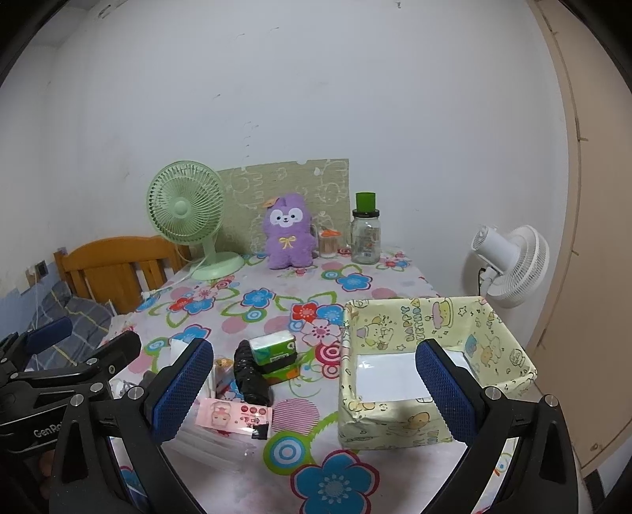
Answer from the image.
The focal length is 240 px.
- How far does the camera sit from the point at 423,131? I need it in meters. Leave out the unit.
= 0.620
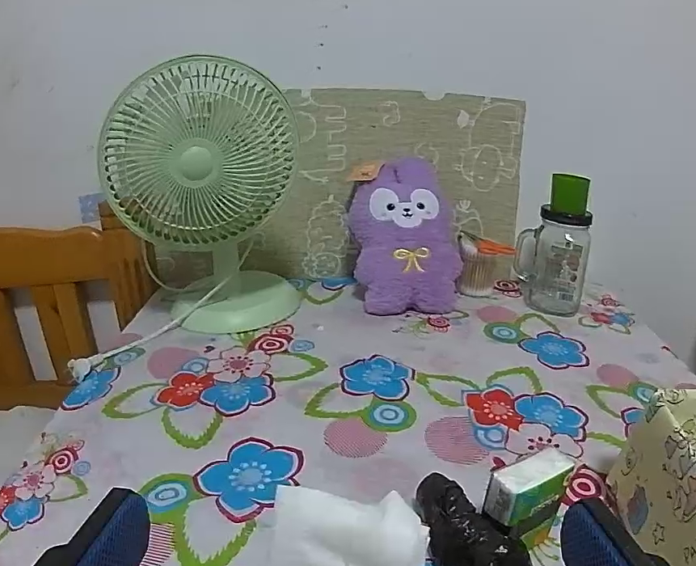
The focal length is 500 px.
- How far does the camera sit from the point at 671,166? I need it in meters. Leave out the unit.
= 0.709
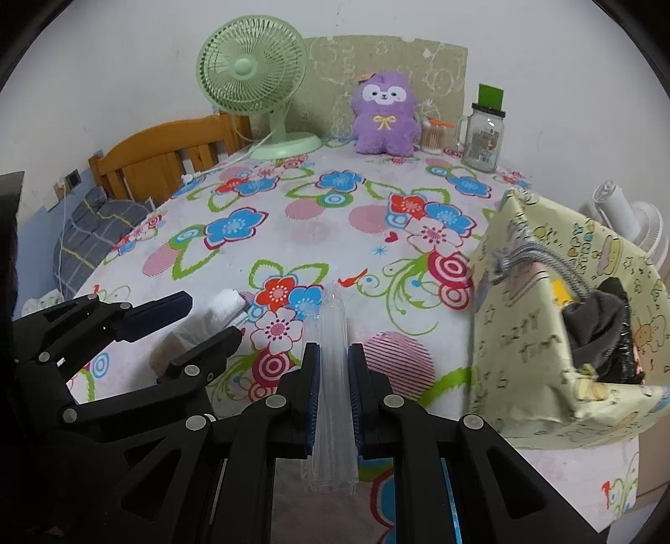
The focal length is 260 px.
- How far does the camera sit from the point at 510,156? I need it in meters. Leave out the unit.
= 0.484
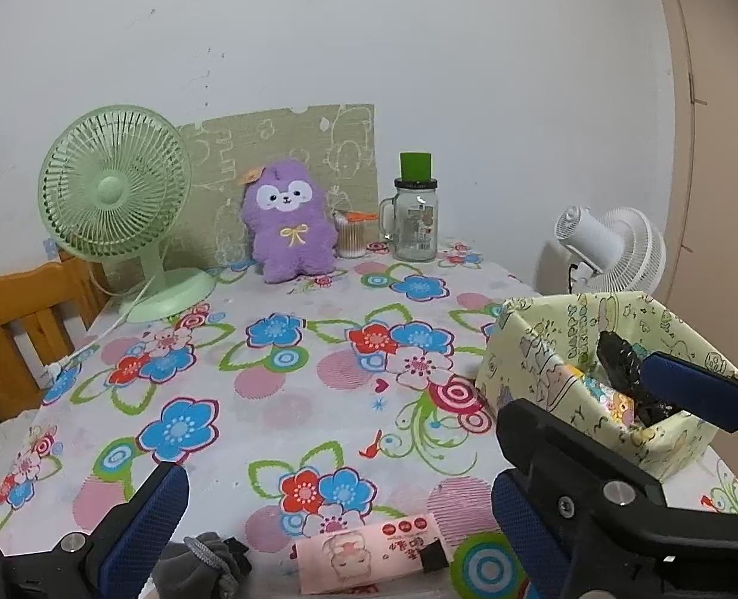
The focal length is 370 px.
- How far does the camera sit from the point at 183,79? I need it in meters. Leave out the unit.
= 0.509
